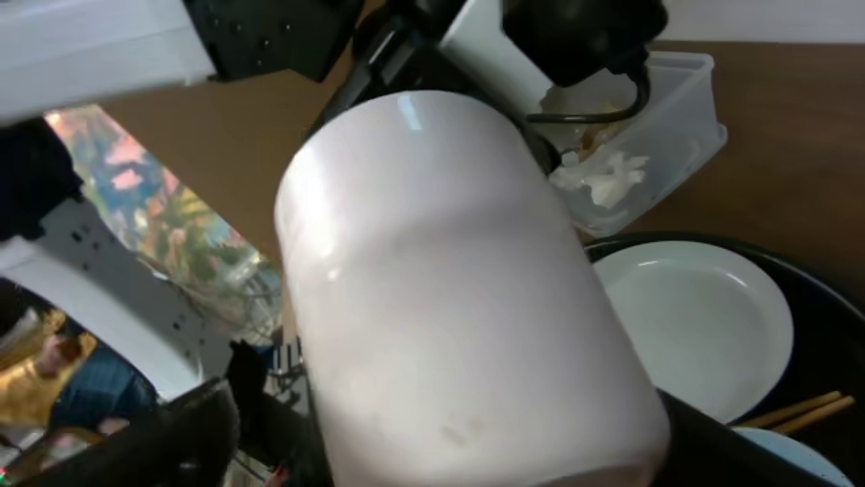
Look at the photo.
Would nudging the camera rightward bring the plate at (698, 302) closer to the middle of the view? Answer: yes
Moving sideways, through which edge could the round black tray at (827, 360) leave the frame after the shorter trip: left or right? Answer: right
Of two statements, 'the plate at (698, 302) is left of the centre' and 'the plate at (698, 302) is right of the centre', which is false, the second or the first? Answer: the first
